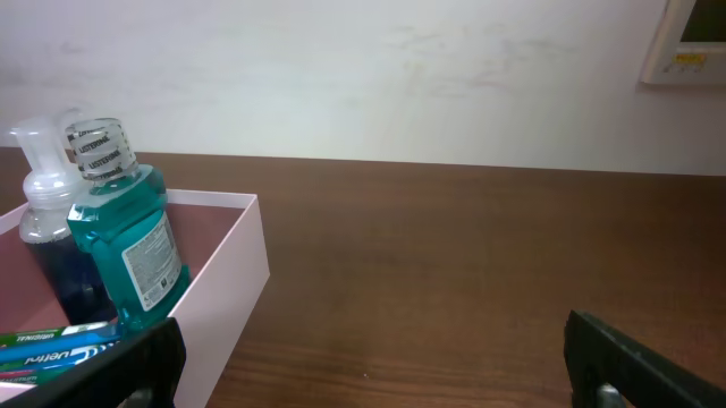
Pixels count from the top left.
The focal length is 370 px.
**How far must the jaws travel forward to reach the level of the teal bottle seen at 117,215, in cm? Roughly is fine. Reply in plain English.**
The fingertips would draw level with the teal bottle seen at 117,215 after a forward move of 14 cm.

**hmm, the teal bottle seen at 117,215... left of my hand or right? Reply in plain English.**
Relative to the end effector, the teal bottle seen at 117,215 falls on the left.

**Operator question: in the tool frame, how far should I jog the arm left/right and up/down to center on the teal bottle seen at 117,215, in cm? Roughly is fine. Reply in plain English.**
The in-plane displacement from the gripper axis to the teal bottle seen at 117,215 amounts to 16 cm to the left and 4 cm down.

